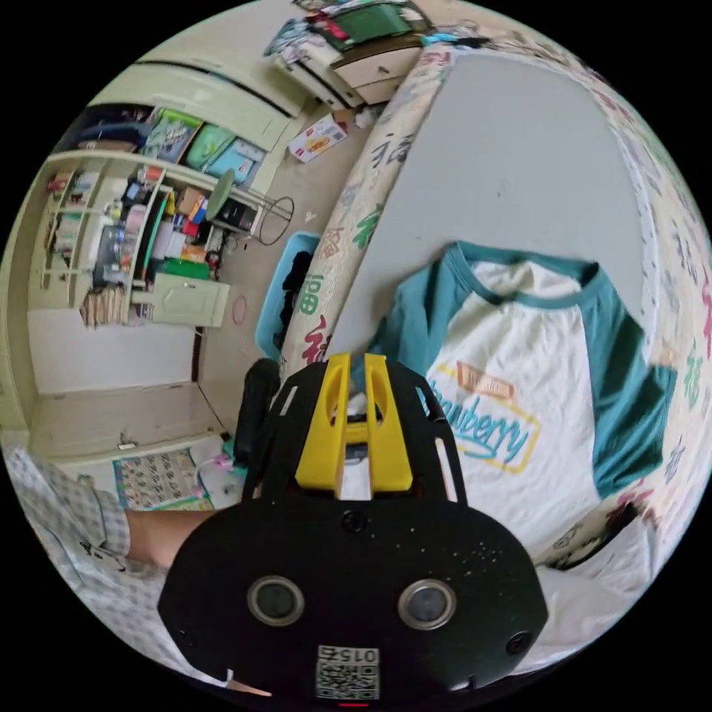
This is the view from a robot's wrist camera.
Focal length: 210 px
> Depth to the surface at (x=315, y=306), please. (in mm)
Roughly 438 mm
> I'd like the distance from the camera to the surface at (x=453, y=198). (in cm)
Roughly 25.9 cm
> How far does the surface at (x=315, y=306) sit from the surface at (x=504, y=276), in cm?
Roughly 36.0 cm
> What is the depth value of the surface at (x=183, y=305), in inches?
Roughly 60.2 in
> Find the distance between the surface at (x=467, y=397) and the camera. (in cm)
Roughly 26.6 cm
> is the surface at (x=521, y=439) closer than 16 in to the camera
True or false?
True
